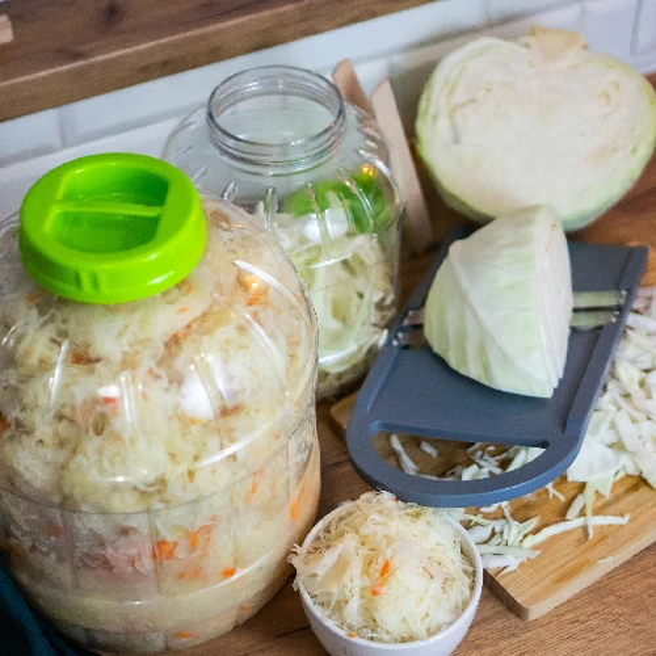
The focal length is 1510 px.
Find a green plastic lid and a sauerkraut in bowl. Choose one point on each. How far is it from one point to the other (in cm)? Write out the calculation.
Green plastic lid: at (112, 228), depth ≈ 86.4 cm
Sauerkraut in bowl: at (389, 579), depth ≈ 92.6 cm
Gap across the image ≈ 26.6 cm
Depth gap = 92.6 - 86.4 = 6.2 cm
Distance = sqrt(gap across the image^2 + depth gap^2) = sqrt(26.6^2 + 6.2^2) = 27.3 cm
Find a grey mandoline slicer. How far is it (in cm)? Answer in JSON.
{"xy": [488, 410], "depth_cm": 105.0}
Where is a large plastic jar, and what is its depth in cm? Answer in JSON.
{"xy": [308, 200], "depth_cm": 105.0}
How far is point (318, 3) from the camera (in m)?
1.13
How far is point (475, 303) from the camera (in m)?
1.05
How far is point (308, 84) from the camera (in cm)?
108.5
